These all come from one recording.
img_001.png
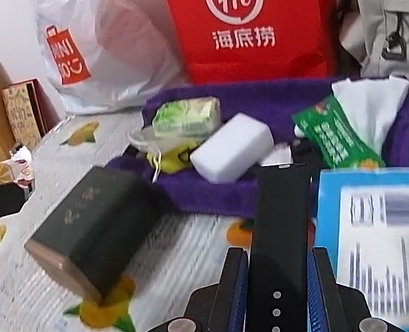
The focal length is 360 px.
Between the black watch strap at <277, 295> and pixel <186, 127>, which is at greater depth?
pixel <186, 127>
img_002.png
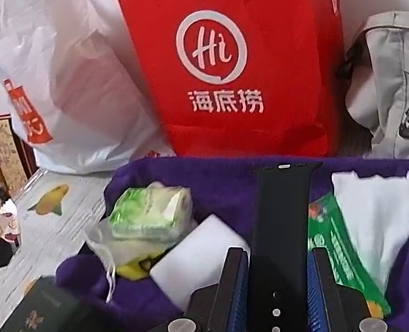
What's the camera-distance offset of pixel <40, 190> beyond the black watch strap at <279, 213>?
about 414 millimetres
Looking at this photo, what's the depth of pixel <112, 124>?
about 475 millimetres
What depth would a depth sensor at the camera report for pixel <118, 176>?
about 440 millimetres
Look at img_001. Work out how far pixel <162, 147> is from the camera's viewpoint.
about 411 millimetres
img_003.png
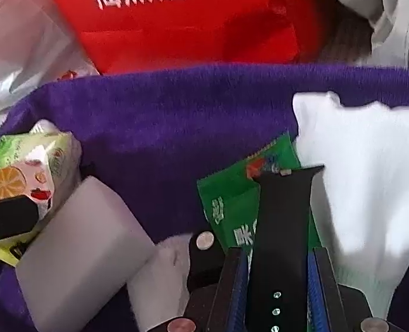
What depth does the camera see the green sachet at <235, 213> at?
about 168 millimetres
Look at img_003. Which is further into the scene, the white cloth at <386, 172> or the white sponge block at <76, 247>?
the white sponge block
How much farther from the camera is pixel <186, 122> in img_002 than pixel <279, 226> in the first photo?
334 millimetres
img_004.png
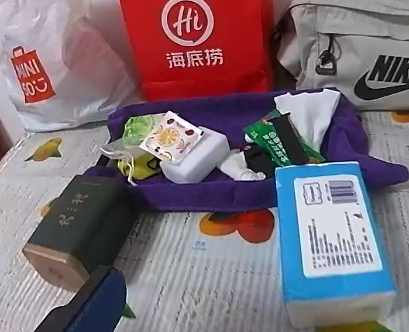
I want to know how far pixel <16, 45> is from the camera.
about 527 millimetres
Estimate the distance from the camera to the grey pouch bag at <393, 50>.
about 460 millimetres
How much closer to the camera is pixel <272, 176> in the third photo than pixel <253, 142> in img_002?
275 millimetres
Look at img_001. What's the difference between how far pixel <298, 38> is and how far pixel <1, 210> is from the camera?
about 265 millimetres
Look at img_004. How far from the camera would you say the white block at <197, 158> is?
about 447 millimetres
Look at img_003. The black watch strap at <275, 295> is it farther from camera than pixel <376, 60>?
no
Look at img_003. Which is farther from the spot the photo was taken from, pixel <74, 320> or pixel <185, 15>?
pixel <185, 15>
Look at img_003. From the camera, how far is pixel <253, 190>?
about 167 millimetres
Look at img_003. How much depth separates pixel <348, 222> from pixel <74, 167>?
about 89 millimetres
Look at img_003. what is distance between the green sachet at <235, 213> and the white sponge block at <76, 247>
about 84 millimetres
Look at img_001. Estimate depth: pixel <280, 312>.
about 110 millimetres
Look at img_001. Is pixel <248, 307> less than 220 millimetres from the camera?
yes
